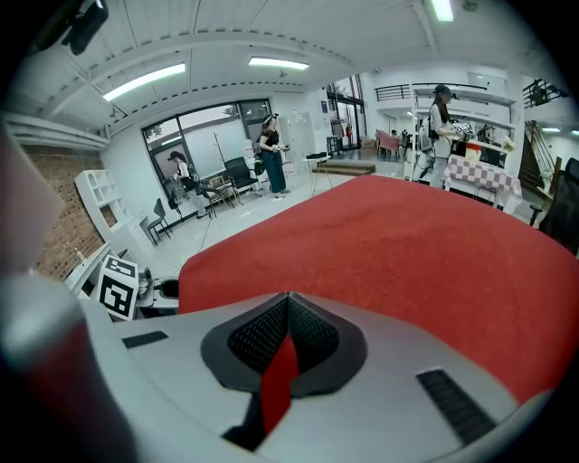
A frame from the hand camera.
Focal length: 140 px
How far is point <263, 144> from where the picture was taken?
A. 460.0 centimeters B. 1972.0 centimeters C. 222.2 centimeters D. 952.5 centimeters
C

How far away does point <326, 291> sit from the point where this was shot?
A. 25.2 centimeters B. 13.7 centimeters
B

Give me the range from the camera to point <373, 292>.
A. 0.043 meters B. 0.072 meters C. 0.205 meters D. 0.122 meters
D

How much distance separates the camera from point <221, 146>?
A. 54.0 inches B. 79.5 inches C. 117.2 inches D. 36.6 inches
C

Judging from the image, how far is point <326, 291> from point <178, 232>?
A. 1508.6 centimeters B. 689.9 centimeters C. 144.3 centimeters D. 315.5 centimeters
D

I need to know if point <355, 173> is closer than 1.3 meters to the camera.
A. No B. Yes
A

